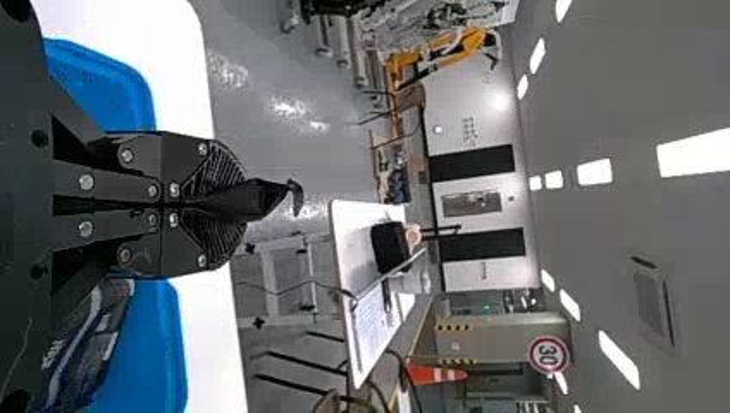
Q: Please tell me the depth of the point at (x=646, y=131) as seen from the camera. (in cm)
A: 330.1 cm
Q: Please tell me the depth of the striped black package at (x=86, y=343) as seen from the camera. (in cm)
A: 29.3 cm
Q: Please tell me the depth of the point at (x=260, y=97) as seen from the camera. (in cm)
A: 237.8 cm
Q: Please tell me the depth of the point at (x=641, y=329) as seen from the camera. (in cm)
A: 389.2 cm
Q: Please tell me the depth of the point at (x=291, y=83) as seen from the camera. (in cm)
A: 282.4 cm
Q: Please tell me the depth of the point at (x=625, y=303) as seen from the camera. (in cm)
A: 420.6 cm
